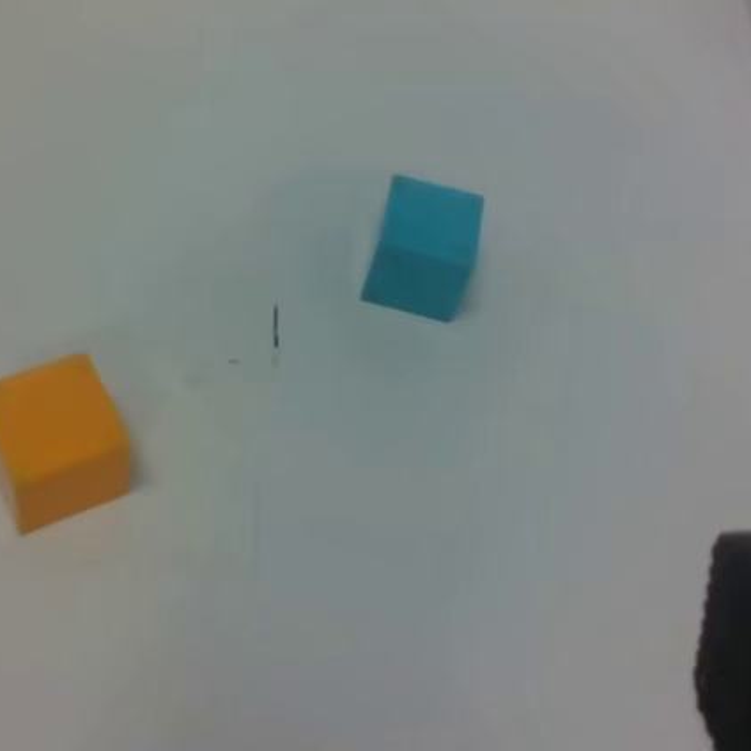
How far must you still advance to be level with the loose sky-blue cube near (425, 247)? The loose sky-blue cube near (425, 247) lies ahead of the gripper tips, along the gripper axis, by 31.5 centimetres.
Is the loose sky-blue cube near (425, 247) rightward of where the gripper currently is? Yes
